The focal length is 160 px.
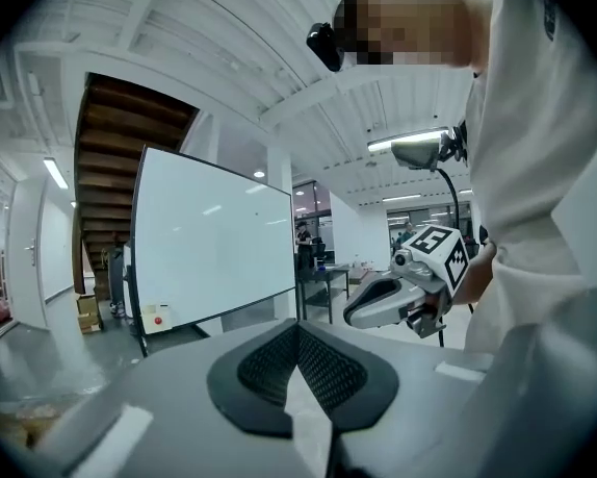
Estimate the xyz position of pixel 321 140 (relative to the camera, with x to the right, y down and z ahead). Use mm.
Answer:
(371, -1554, 2237)

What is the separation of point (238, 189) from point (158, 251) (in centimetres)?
62.3

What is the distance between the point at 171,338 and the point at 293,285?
4.814 ft

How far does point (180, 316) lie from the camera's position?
2.023 ft

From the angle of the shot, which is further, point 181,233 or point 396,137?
point 396,137

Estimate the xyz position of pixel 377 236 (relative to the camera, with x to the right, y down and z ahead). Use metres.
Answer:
(2.407, -0.073, 4.548)

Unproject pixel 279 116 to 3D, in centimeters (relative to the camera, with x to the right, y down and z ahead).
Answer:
(-21.1, -139.8, 152.5)

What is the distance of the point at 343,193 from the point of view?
13.327 feet

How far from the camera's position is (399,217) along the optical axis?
4290mm

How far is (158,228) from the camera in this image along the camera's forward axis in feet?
1.91

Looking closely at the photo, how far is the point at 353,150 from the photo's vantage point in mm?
2484

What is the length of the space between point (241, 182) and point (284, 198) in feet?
1.55

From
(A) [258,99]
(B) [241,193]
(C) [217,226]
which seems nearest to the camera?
(C) [217,226]

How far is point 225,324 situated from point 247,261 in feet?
4.48

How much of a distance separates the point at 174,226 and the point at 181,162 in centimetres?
34.6

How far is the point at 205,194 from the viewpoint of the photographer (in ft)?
2.61

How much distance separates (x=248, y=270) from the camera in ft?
3.32

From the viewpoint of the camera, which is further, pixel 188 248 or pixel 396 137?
pixel 396 137

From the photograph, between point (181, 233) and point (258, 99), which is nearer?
point (181, 233)

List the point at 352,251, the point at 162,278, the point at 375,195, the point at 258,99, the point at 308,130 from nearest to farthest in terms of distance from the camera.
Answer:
the point at 162,278 < the point at 258,99 < the point at 308,130 < the point at 375,195 < the point at 352,251

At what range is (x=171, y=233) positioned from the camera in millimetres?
632

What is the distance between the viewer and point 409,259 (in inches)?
7.85

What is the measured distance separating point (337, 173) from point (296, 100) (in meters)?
2.05
